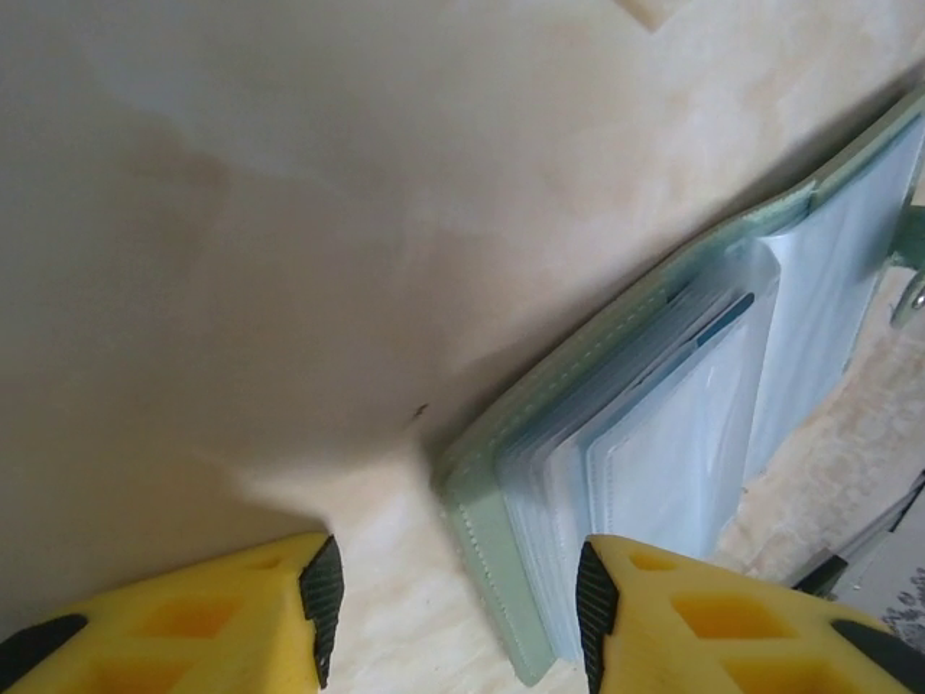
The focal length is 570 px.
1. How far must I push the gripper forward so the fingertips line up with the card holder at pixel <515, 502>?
1.0 cm
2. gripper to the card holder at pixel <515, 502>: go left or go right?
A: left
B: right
B
